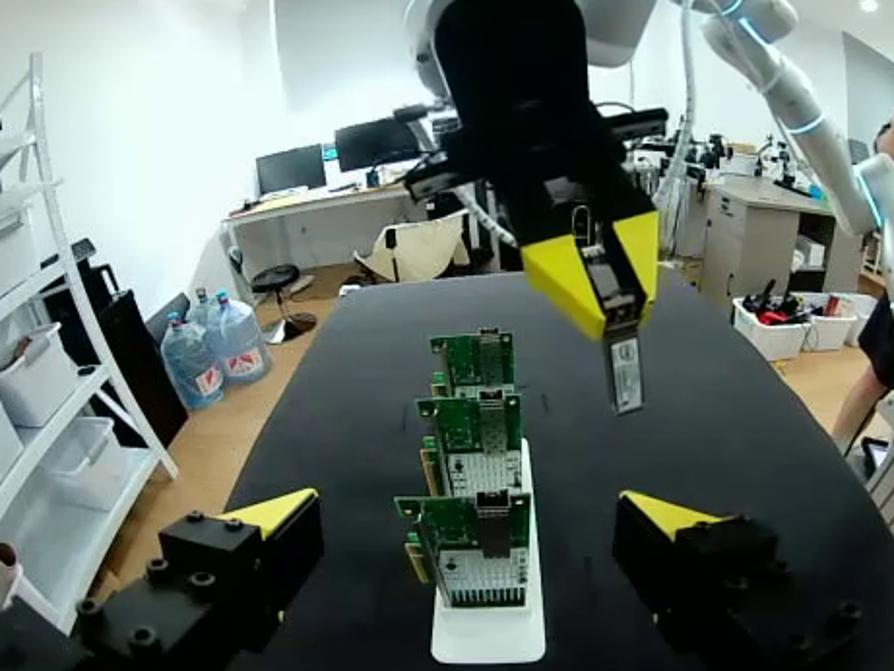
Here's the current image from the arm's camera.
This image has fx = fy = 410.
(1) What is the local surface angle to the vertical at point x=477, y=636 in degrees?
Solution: 88
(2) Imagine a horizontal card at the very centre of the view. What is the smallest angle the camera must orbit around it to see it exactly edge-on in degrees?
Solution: 29
